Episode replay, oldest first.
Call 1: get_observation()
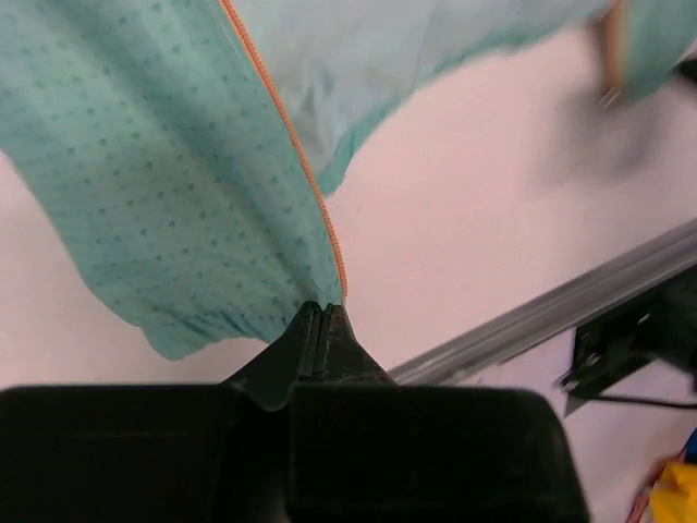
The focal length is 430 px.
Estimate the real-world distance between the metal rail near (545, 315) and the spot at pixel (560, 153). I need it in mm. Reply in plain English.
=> Between the metal rail near (545, 315) and the spot at pixel (560, 153), the distance is 144 millimeters.
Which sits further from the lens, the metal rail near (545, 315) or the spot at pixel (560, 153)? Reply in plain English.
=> Looking at the spot at pixel (560, 153) and the metal rail near (545, 315), the one further back is the metal rail near (545, 315).
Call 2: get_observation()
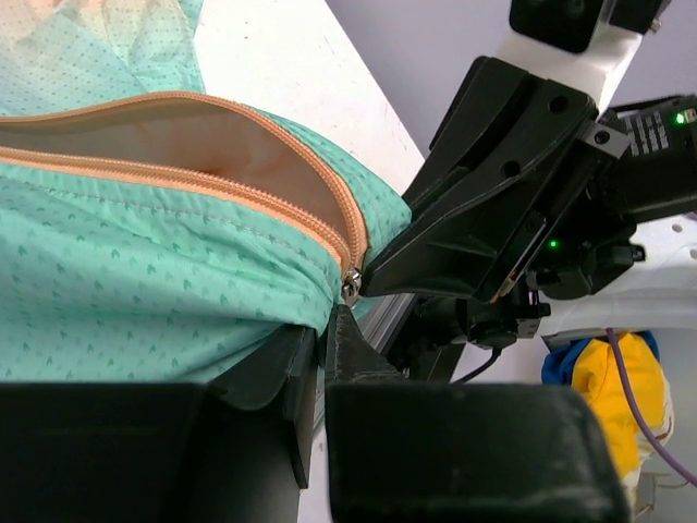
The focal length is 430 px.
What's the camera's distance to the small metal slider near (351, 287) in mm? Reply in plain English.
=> The distance from the camera to the small metal slider near (351, 287) is 153 millimeters.
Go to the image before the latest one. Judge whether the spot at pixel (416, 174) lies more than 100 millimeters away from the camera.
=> yes
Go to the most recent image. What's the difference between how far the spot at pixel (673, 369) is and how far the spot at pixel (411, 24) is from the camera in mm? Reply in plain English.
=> The distance from the camera to the spot at pixel (673, 369) exceeds that to the spot at pixel (411, 24) by 161 millimeters.
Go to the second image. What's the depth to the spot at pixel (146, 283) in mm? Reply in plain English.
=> The spot at pixel (146, 283) has a depth from the camera of 119 millimeters.
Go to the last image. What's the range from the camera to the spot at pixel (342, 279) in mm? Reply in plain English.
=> The camera sees the spot at pixel (342, 279) at a depth of 146 millimeters.
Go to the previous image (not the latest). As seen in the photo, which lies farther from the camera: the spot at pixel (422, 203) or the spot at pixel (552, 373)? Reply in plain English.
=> In terms of distance to the camera, between the spot at pixel (422, 203) and the spot at pixel (552, 373) the larger belongs to the spot at pixel (552, 373).
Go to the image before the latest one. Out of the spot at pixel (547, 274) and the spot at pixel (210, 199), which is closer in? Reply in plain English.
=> Comparing the spot at pixel (547, 274) and the spot at pixel (210, 199), the smaller distance from the camera belongs to the spot at pixel (210, 199).
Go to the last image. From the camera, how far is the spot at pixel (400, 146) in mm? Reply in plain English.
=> From where the picture was taken, the spot at pixel (400, 146) is about 627 millimeters away.
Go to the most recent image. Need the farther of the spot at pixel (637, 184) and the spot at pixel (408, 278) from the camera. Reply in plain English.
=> When the spot at pixel (637, 184) and the spot at pixel (408, 278) are compared by camera distance, the farther is the spot at pixel (637, 184).
